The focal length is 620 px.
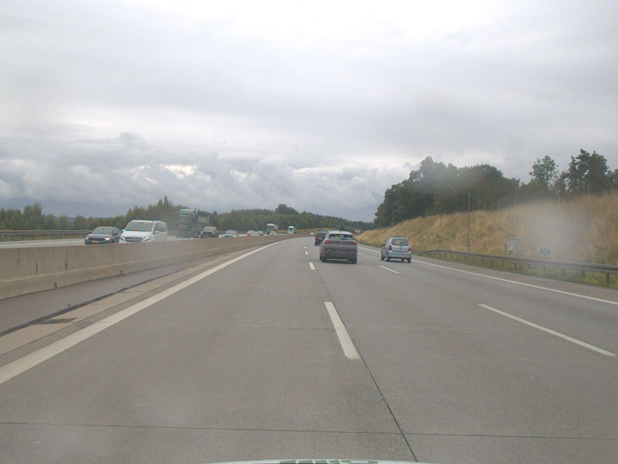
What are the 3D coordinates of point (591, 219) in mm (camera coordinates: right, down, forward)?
(16801, -719, 37442)

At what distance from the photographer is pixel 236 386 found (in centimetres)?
613

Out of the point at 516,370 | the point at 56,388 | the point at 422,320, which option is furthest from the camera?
the point at 422,320

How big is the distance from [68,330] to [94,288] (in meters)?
6.53

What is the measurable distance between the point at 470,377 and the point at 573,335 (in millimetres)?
3912

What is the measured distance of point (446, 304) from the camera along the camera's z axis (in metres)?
13.9

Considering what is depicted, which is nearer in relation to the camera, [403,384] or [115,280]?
[403,384]

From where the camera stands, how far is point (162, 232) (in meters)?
38.3

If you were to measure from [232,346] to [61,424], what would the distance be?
11.5 feet

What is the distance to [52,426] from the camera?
474 centimetres

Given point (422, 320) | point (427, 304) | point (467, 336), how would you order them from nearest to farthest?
point (467, 336) < point (422, 320) < point (427, 304)

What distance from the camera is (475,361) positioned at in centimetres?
766

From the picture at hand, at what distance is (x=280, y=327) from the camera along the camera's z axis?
9.88 meters

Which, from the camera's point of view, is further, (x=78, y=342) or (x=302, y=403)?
(x=78, y=342)

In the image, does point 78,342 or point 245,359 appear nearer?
point 245,359

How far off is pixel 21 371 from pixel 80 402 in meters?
1.48

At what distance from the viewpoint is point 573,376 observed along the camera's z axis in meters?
6.99

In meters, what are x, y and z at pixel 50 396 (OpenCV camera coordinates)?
(-2.34, 1.41, 5.59)

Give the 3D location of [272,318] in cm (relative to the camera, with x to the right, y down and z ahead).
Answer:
(-64, 142, 1070)

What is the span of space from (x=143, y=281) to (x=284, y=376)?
11.7m

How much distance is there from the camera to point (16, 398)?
5.47 meters

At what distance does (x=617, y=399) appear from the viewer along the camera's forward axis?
6012 mm

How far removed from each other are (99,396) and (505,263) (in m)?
32.6
